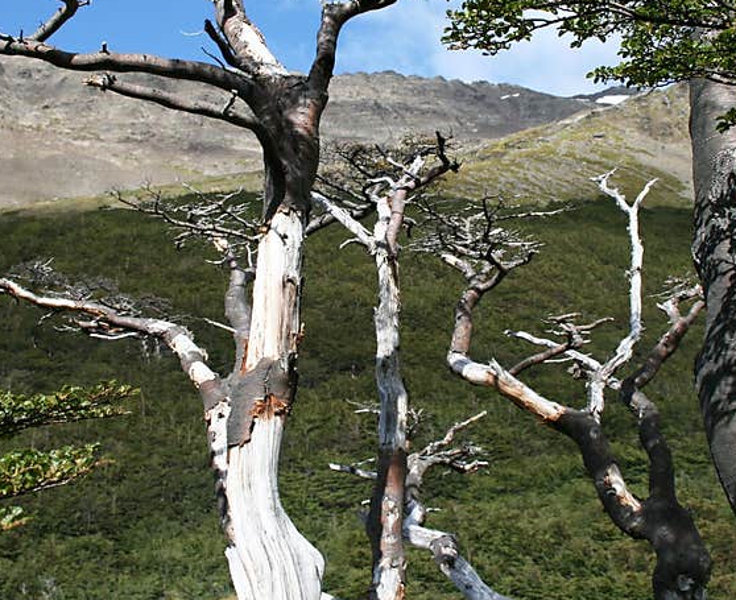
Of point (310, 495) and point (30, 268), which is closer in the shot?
point (30, 268)

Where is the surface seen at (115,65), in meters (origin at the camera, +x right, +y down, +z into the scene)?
(-1.78, -1.65, 5.07)

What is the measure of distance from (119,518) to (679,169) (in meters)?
49.1

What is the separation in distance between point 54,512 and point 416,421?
9.82m

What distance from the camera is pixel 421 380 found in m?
22.2

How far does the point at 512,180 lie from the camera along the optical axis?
4507cm

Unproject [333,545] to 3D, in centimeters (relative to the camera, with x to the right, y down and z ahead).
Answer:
(-74, 503, 1546)

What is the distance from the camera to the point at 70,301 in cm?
727

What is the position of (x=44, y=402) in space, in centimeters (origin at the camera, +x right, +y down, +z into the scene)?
(-304, 97, 684)

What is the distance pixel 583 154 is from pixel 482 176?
11837 millimetres

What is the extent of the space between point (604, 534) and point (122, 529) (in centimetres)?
1026

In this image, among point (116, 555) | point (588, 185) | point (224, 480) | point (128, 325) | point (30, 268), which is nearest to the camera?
point (224, 480)

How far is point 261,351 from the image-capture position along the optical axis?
530 cm

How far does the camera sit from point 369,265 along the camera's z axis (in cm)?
2930

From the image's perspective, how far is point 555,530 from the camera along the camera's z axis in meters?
16.0

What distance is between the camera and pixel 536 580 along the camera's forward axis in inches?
564

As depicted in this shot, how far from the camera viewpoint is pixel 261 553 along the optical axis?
188 inches

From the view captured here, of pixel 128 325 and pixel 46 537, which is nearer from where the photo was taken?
pixel 128 325

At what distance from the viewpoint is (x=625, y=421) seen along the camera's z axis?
842 inches

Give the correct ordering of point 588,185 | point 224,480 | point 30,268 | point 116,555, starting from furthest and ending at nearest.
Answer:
point 588,185
point 116,555
point 30,268
point 224,480

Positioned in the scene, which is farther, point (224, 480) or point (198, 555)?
point (198, 555)

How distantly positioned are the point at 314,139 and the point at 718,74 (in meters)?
2.95

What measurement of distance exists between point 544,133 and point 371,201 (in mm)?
62442
